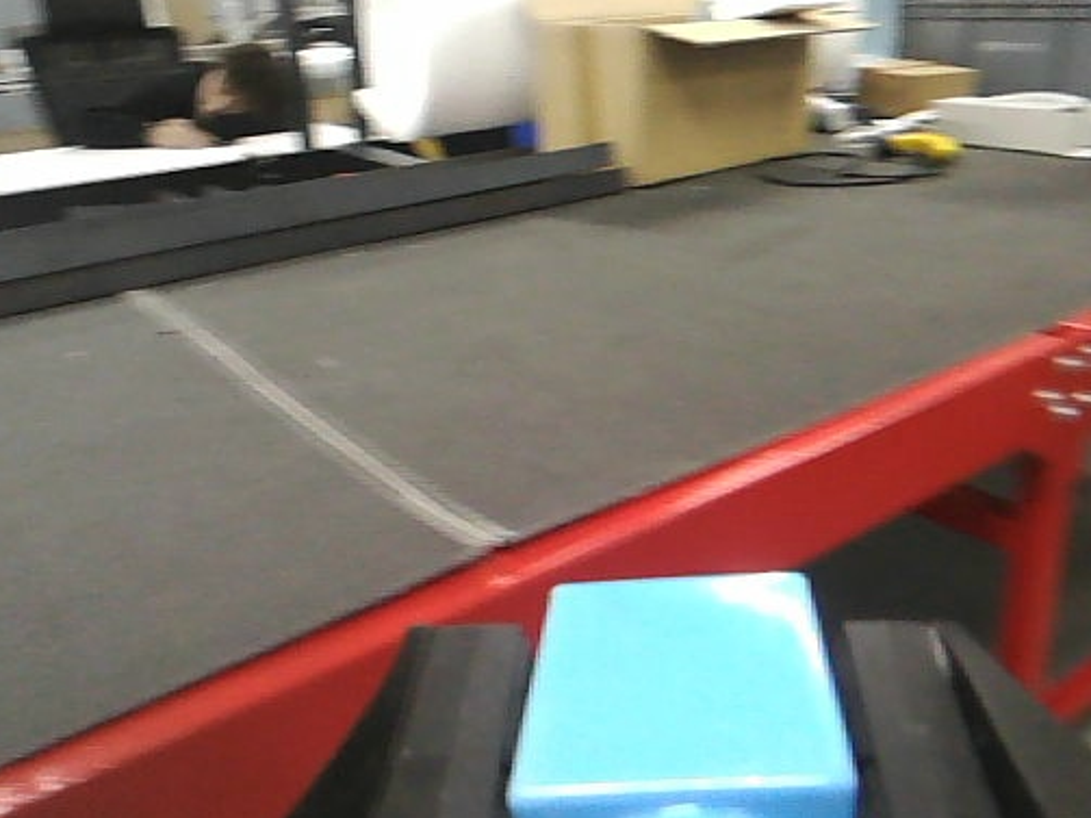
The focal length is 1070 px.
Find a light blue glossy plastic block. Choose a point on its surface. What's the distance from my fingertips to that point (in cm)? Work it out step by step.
Where the fingertips would meet: pixel (678, 684), depth ~ 12.0 cm
Light blue glossy plastic block: pixel (684, 782), depth ~ 8.8 cm
Forward = object depth - fingertip depth = 8.8 - 12.0 = -3.2 cm
Right of the fingertips ~ 0.0 cm
Down from the fingertips ~ 0.0 cm
Total distance = sqrt(forward**2 + right**2 + down**2) = sqrt((-3.2)**2 + 0.0**2 + 0.0**2) = 3.2 cm
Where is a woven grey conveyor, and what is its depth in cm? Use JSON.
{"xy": [543, 365], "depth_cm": 103.1}
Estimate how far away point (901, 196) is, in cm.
173.7
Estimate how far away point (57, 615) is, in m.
0.657
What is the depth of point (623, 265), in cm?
135.7
